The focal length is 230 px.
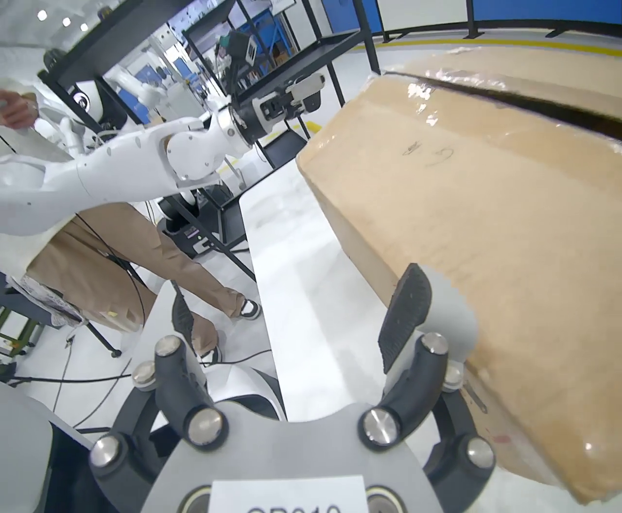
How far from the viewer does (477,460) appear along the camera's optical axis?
0.199ft

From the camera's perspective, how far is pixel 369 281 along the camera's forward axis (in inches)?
11.41

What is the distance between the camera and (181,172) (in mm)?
396

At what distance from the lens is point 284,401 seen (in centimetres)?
28.2

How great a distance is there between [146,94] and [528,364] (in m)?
1.631

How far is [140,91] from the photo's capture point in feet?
3.662

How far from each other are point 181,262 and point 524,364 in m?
1.033

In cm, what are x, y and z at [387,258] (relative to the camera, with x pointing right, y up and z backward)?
(5.0, 0.1, -13.5)

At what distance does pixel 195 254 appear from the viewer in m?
1.679

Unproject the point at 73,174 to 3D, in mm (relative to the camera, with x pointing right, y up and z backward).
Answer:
(-383, 148, -371)

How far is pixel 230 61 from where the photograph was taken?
1.073 ft

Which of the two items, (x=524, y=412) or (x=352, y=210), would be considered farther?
(x=352, y=210)

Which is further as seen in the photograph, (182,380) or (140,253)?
(140,253)

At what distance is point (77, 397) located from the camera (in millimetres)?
1525

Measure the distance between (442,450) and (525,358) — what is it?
0.048 m

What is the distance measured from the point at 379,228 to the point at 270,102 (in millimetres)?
304

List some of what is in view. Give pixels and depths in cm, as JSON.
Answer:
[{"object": "box", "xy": [461, 193], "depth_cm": 12.8}]

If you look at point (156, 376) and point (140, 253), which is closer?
point (156, 376)
